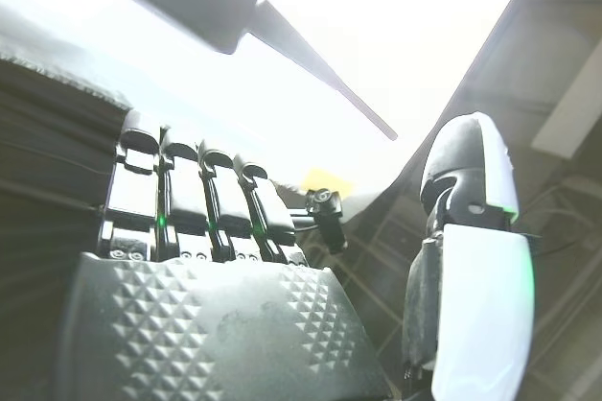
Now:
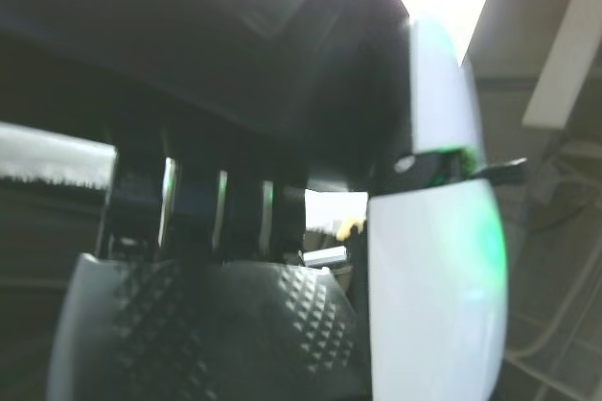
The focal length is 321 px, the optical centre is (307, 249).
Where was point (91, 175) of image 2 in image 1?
[44, 57]
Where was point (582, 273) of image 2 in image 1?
[555, 307]
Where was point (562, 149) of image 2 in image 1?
[563, 181]
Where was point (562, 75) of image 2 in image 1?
[580, 106]
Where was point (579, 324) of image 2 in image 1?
[541, 355]
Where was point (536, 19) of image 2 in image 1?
[568, 46]
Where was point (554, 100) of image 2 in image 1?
[567, 130]
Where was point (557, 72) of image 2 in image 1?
[576, 102]
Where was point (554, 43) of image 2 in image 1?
[580, 73]
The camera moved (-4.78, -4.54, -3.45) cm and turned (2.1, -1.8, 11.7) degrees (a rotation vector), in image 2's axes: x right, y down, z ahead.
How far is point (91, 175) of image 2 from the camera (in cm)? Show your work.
Same point in image 1: (44, 57)
Lens distortion: too large to triangulate
Depth ~ 38.8 cm
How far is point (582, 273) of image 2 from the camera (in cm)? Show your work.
Same point in image 1: (555, 307)
Lens distortion: too large to triangulate
Depth ~ 182.7 cm
